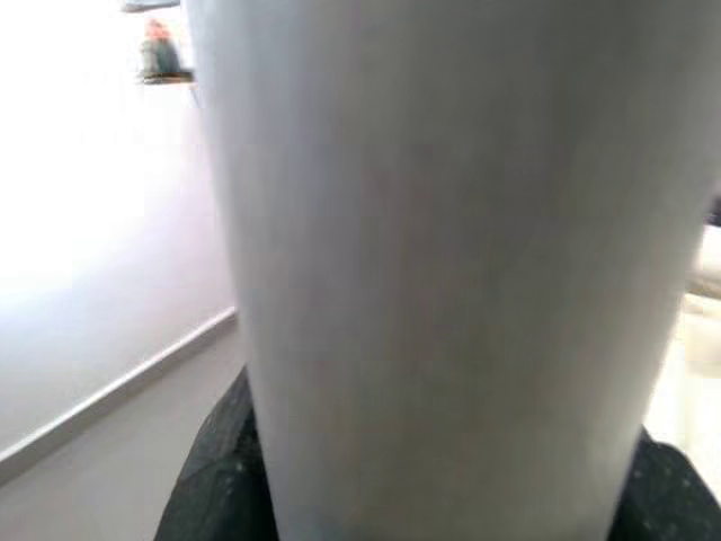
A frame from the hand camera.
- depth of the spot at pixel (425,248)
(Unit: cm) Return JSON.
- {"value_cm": 5.2}
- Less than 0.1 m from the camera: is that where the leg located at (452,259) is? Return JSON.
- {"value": true}
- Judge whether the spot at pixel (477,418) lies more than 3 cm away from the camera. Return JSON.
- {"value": true}
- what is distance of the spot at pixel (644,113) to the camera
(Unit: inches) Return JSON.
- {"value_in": 1.9}
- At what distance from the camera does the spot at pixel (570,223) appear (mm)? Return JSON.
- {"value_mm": 51}
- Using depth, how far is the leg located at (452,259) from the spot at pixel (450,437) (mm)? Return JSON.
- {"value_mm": 25}
